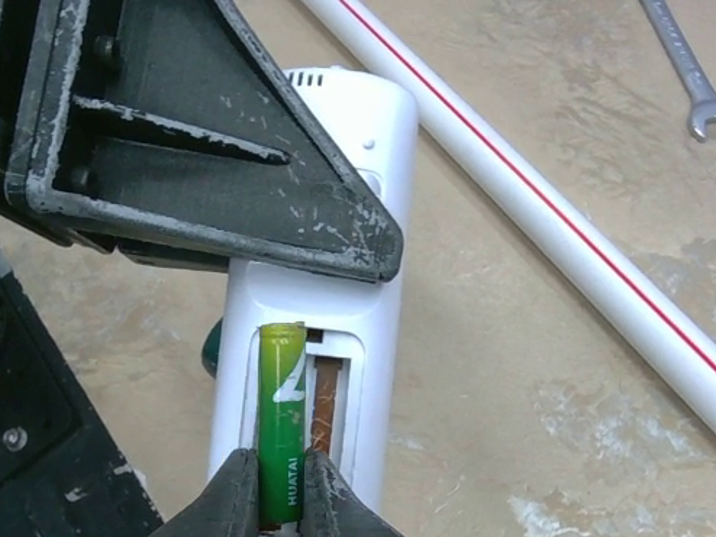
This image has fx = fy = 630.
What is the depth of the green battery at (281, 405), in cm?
13.9
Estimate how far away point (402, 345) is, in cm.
32.3
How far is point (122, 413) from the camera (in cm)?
34.9
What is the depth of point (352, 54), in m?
0.39
